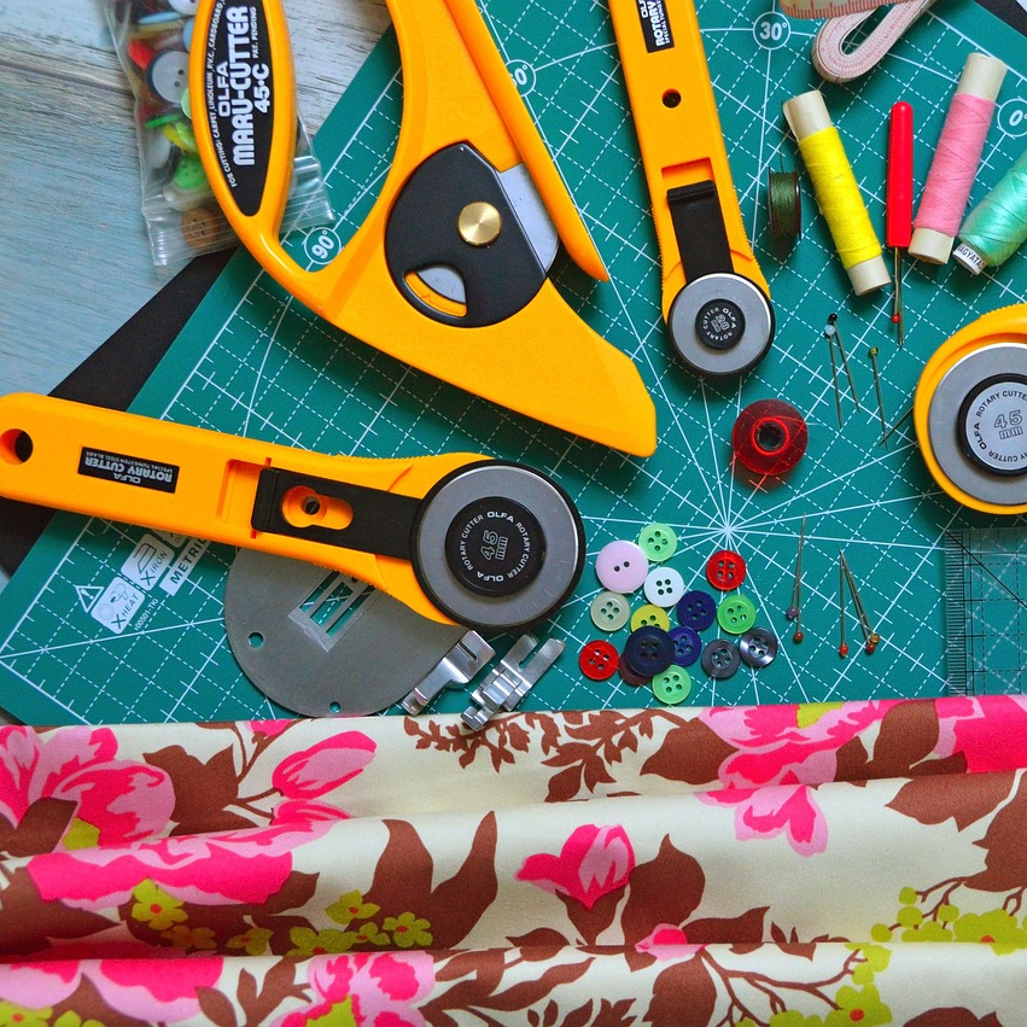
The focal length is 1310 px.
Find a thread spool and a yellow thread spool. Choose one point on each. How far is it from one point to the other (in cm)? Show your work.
Thread spool: pixel (957, 158), depth ≈ 35.3 cm
Yellow thread spool: pixel (838, 192), depth ≈ 35.4 cm
Gap in the image plane ≈ 3.3 cm
Depth gap = 35.4 - 35.3 = 0.1 cm
Total distance = sqrt(gap in the image plane^2 + depth gap^2) = sqrt(3.3^2 + 0.1^2) = 3.3 cm
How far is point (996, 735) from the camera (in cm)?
34.7
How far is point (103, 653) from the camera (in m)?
0.365
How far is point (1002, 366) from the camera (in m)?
0.349
